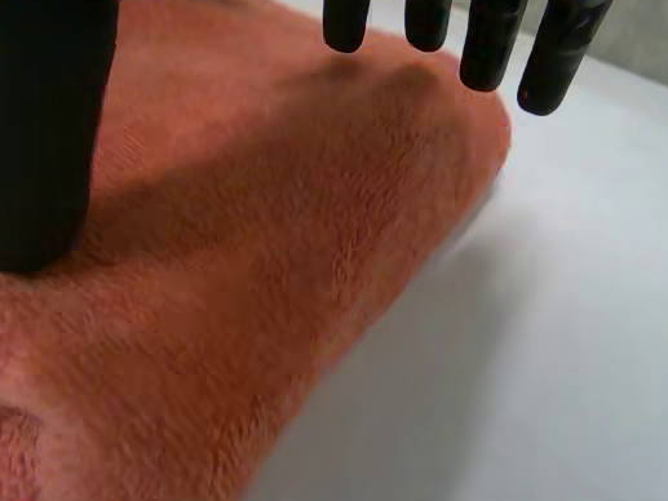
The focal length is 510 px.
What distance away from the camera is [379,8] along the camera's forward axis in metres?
0.59

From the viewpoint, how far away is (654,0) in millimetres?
517

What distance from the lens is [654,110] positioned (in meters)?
0.46

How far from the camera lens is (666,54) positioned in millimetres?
529

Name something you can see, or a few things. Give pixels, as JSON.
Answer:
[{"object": "orange towel", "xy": [253, 256]}]
